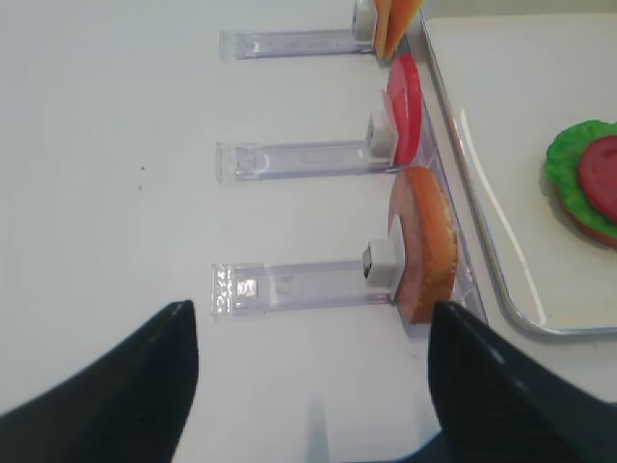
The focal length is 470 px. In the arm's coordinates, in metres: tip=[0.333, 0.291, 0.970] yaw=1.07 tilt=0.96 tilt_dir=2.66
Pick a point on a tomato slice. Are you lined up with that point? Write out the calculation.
Tomato slice: at (599, 161)
Where the gripper would land if it went straight down: (318, 438)
Offset right in the image ≈ 0.219 m
Offset up in the image ≈ 0.188 m
Image right, in the arm's axes = (cos(yaw), sin(yaw)) = (cos(1.07), sin(1.07)) = (0.480, 0.877)
Image up, in the arm's axes = (-sin(yaw), cos(yaw)) = (-0.877, 0.480)
Move = offset right × image right + offset up × image up = 0.219 × (0.480, 0.877) + 0.188 × (-0.877, 0.480) = (-0.060, 0.282) m
Target = tip + move = (0.333, 0.291) + (-0.060, 0.282) = (0.273, 0.573) m
Length of the move = √((-0.060)² + 0.282²) = 0.288 m
Lined up (within 0.02 m)? 0.288 ≥ 0.02, so no
